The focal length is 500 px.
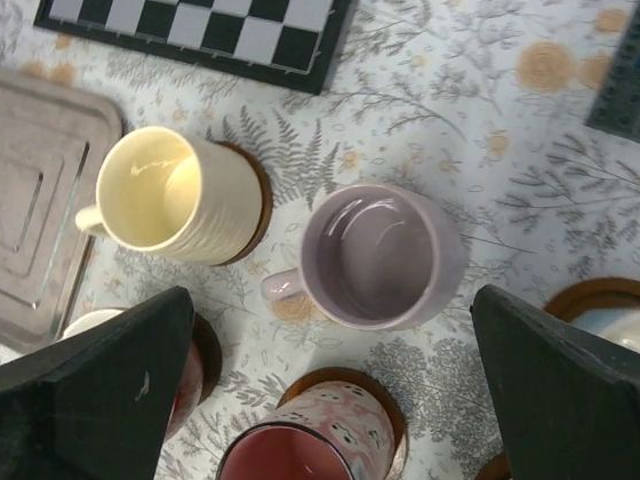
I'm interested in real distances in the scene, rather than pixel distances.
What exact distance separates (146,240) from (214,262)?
56 millimetres

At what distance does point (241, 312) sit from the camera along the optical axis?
42.9 centimetres

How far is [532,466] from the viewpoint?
106mm

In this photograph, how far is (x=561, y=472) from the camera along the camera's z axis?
0.09 meters

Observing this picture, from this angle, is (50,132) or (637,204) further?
(50,132)

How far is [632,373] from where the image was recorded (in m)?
0.08

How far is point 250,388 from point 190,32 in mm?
315

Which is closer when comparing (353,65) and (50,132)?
(353,65)

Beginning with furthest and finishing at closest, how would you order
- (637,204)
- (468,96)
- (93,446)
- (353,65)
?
1. (353,65)
2. (468,96)
3. (637,204)
4. (93,446)

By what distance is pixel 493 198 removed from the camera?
0.37 m

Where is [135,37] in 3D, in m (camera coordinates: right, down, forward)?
(-0.170, -0.187, 0.457)

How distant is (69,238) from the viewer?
1.608 ft

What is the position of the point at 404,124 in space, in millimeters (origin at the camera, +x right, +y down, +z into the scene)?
(68, -93, 396)

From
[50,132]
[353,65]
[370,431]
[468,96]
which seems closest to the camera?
[370,431]

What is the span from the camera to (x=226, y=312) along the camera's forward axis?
1.423 feet

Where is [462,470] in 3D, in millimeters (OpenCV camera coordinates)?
(106, 172, 366)

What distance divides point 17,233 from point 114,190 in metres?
0.21

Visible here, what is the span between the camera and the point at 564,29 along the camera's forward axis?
0.36 m

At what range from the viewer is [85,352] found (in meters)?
0.09

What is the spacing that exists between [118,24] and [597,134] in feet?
1.40

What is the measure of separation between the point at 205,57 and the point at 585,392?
0.42m

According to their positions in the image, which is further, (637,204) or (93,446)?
(637,204)

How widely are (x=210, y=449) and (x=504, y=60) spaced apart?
402mm
